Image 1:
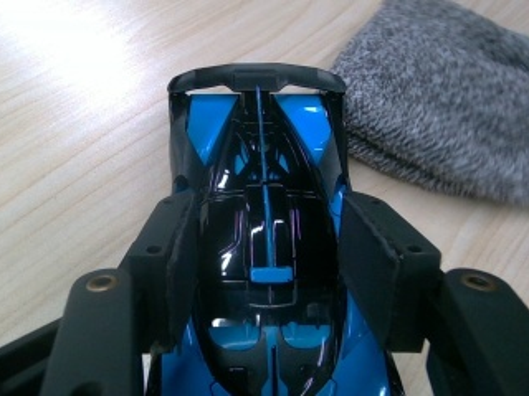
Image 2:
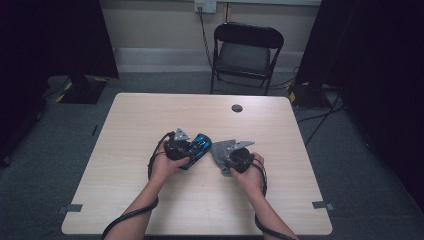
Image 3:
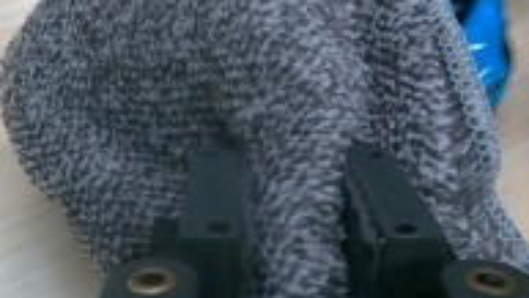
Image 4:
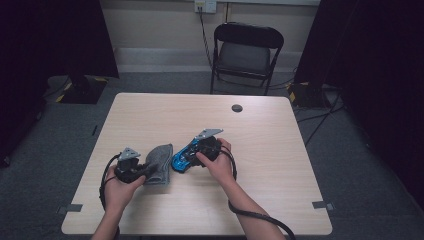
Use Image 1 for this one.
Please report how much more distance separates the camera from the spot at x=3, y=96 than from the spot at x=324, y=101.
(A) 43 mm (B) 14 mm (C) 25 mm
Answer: A
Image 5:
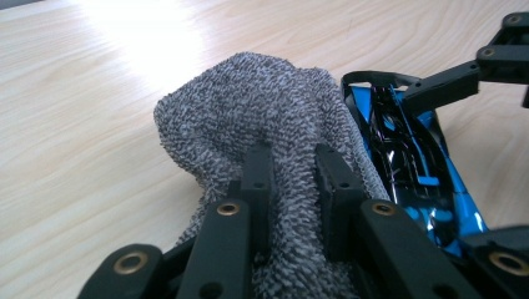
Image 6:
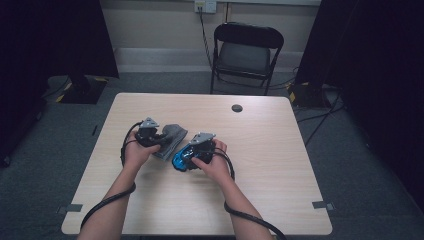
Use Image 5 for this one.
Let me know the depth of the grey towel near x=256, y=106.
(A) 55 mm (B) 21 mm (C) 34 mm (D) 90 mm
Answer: D
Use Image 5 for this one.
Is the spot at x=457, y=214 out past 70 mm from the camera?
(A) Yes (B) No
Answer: A
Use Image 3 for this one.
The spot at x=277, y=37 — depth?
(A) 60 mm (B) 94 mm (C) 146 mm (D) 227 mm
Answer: B
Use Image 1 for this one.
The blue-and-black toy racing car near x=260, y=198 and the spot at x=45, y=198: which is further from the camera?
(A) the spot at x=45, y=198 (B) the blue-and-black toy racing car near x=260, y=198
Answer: A
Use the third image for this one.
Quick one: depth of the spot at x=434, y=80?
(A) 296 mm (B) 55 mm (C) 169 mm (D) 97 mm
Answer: D
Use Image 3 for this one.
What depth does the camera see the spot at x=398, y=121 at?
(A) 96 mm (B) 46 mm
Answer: A
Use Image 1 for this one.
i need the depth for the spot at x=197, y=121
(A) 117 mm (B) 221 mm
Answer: A
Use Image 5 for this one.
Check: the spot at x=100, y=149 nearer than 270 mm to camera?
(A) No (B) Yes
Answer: B
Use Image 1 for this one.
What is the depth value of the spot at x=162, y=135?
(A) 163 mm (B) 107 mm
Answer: A
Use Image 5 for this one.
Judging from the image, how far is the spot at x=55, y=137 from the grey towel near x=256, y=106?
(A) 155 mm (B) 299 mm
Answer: A
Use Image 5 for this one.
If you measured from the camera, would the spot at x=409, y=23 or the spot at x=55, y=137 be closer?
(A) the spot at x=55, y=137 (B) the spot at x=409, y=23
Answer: A
